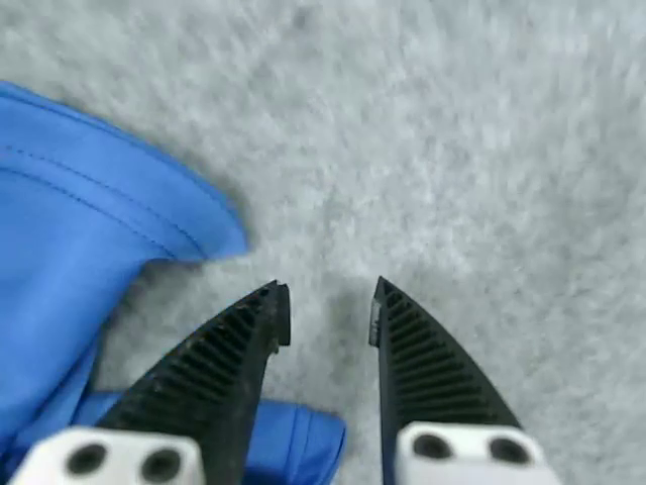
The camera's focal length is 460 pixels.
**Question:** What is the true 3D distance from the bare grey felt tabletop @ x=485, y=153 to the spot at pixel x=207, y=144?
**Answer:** Approximately 79 millimetres.

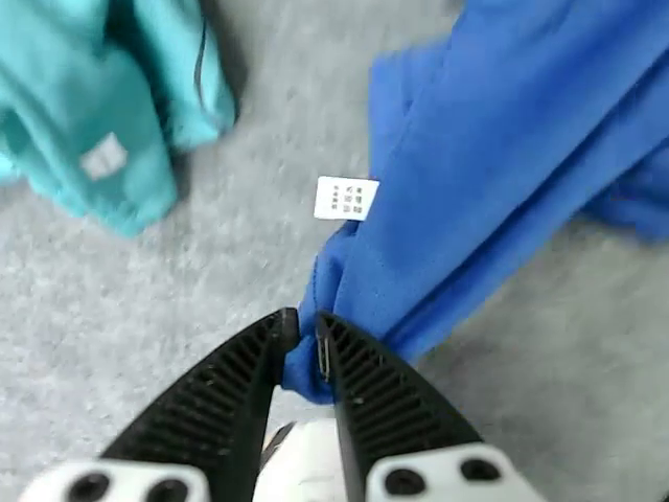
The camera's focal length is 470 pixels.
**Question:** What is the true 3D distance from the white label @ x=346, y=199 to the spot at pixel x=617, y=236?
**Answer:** Approximately 134 millimetres.

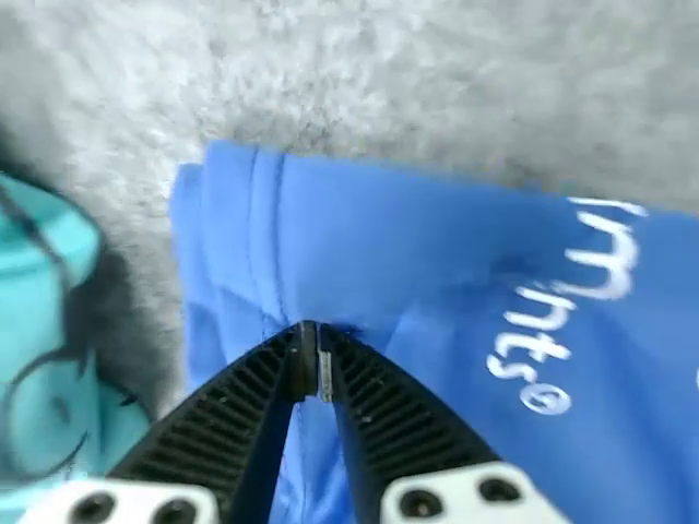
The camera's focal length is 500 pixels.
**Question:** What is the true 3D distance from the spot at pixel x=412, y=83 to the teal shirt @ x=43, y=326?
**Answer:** Approximately 94 millimetres.

